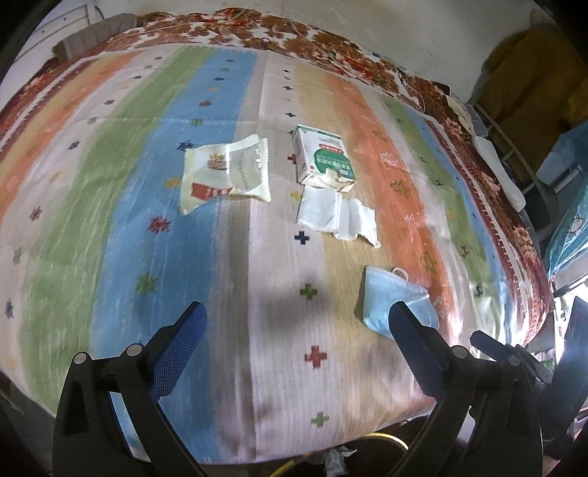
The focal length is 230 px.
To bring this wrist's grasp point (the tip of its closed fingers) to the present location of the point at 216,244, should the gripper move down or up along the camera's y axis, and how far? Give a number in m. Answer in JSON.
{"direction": "up", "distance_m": 0.033}

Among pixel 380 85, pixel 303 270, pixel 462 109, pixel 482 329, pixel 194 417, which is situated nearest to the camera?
pixel 194 417

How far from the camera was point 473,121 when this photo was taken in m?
0.776

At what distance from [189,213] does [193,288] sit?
76 millimetres

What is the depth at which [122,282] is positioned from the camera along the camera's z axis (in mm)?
148

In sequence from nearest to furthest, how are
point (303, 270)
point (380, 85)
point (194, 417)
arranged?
point (194, 417) < point (303, 270) < point (380, 85)

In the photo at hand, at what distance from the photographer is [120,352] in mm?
122

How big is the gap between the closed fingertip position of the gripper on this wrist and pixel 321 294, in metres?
0.078

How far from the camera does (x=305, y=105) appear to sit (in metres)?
0.371

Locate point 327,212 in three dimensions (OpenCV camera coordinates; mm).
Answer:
(33, -34, 250)

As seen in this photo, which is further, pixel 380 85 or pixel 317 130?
pixel 380 85

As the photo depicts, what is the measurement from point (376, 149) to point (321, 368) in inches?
14.67

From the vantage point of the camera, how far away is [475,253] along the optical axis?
35.2cm

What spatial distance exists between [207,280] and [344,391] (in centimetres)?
15.4

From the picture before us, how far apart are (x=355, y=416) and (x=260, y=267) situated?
169mm

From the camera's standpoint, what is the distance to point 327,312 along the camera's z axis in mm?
197

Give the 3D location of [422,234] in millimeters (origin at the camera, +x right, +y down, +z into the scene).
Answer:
(193, -13, 311)

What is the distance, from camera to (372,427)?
0.164 m

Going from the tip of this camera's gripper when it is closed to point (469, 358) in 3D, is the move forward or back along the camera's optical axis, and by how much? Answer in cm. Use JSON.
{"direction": "back", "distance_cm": 7.4}

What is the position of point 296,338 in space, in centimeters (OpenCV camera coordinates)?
(-0.1, 8.0, 17.7)

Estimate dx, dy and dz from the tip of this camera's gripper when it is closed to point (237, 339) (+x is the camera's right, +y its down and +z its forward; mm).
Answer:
(-47, 41, 32)

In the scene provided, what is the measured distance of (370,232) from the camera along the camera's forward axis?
10.15 inches

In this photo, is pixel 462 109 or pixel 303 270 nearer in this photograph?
pixel 303 270

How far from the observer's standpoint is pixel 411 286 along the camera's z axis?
228mm

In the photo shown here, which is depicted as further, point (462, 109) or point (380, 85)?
point (462, 109)

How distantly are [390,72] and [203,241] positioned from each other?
3.299ft

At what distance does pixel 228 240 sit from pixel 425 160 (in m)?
0.489
